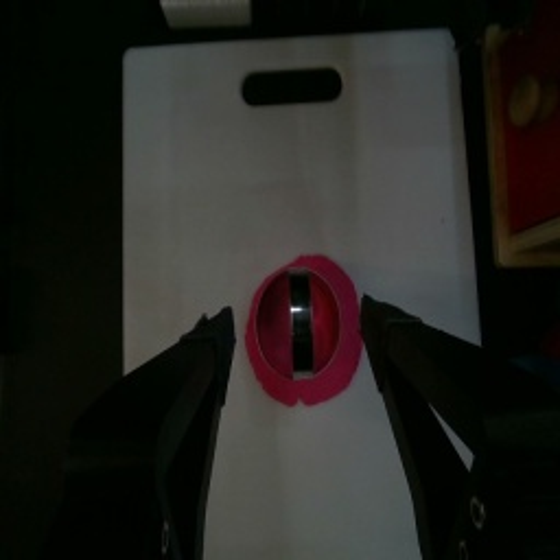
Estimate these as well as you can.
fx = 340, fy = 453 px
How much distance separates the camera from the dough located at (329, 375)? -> 25.2 cm
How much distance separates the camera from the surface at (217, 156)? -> 27.4 cm
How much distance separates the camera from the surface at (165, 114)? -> 27.8 cm
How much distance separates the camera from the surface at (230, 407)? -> 25.3 cm
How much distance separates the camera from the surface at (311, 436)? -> 25.0 cm
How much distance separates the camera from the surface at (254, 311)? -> 25.4 cm
